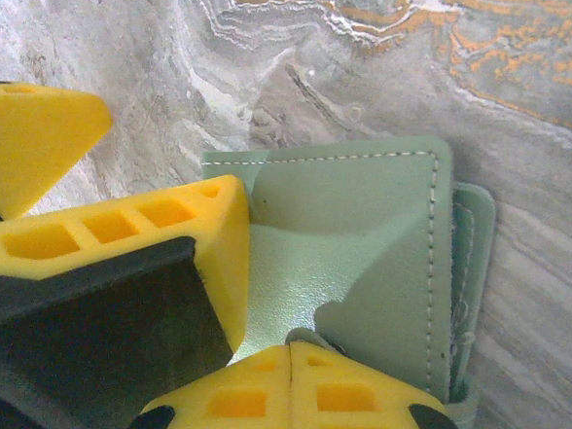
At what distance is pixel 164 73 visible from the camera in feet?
0.462

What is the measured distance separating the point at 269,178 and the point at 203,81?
0.163ft

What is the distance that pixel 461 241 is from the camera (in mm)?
79

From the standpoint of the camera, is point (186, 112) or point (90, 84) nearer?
point (186, 112)

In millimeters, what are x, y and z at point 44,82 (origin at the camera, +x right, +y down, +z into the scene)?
(-137, -75, 214)

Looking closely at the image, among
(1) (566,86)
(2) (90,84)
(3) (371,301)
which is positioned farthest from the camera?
(2) (90,84)

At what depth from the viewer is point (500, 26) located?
0.071m

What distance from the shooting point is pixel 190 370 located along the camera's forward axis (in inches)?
3.07

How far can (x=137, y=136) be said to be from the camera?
0.523 feet

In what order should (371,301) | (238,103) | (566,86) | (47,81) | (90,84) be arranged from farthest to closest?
(47,81) → (90,84) → (238,103) → (371,301) → (566,86)

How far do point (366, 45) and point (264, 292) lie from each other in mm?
69

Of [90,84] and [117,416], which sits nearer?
[117,416]

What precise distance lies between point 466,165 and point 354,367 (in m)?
0.048

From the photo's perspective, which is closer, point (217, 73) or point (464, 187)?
point (464, 187)

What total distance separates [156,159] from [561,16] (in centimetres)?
13.3

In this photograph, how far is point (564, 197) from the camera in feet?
0.225

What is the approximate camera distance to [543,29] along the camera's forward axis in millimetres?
67

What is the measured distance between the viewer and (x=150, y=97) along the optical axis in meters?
0.149

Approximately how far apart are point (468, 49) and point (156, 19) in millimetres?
113

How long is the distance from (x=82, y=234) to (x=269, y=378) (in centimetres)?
4.4

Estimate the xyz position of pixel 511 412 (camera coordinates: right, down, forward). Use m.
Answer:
(0.048, 0.042, 0.080)

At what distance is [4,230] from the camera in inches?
2.50

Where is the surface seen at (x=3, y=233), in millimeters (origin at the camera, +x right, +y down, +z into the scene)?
(-47, 3, 62)
